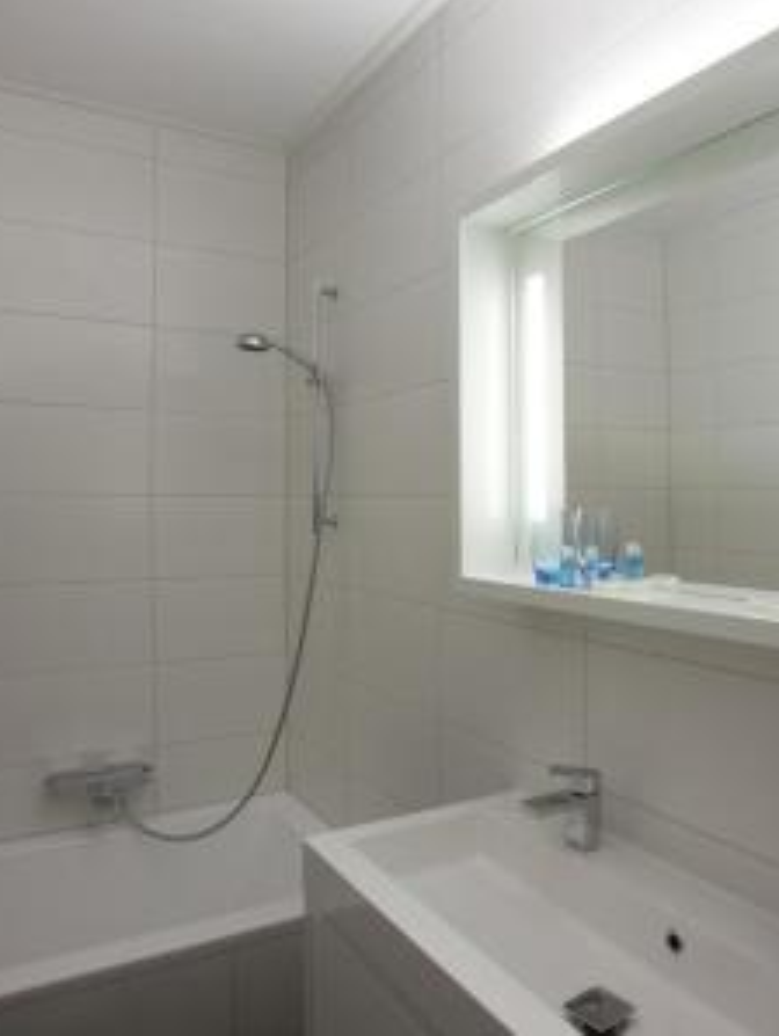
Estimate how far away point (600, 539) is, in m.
1.44
